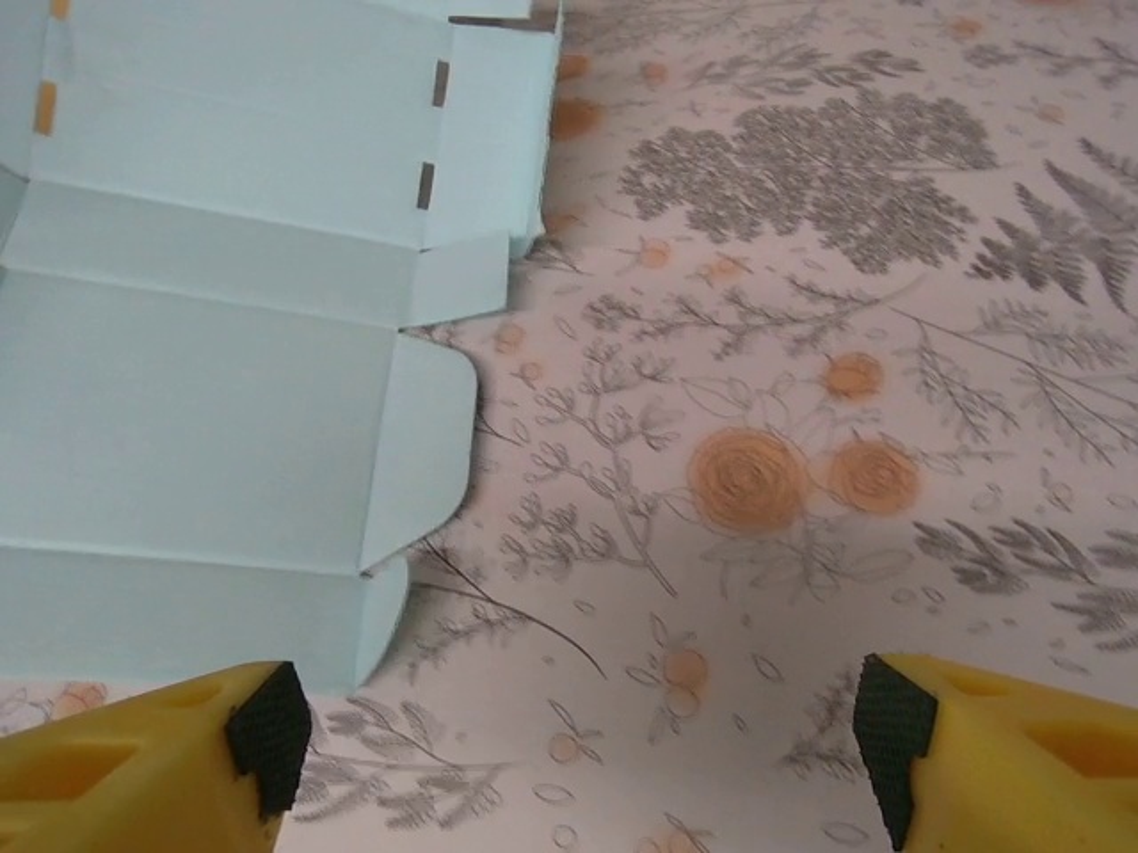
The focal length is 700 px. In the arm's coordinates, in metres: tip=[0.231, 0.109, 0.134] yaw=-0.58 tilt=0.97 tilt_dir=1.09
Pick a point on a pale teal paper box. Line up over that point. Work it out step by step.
Pale teal paper box: at (251, 187)
Going straight down, the gripper lands at: (645, 763)
Error right in the picture ≈ -0.143 m
Error up in the picture ≈ 0.212 m
Picture right, in the arm's axes = (cos(yaw), sin(yaw)) = (cos(-0.58), sin(-0.58)) = (0.836, -0.548)
Picture up, in the arm's axes = (-sin(yaw), cos(yaw)) = (0.548, 0.836)
Move = error right * picture right + error up * picture up = -0.143 * (0.836, -0.548) + 0.212 * (0.548, 0.836) = (-0.003, 0.256) m
New position = tip + move = (0.231, 0.109) + (-0.003, 0.256) = (0.228, 0.365) m
Distance to move = sqrt((-0.003)^2 + 0.256^2) = 0.256 m
Lined up before the move (within 0.02 m)? 0.256 >= 0.02, so no
